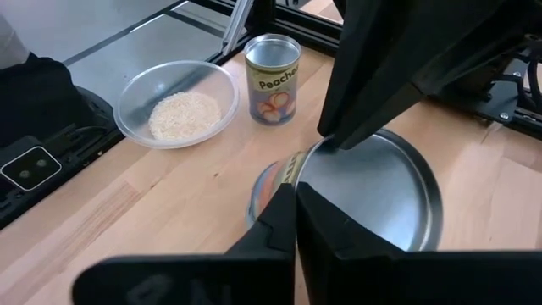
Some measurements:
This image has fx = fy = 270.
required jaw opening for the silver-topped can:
2.4 inches
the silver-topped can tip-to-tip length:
4.5 inches
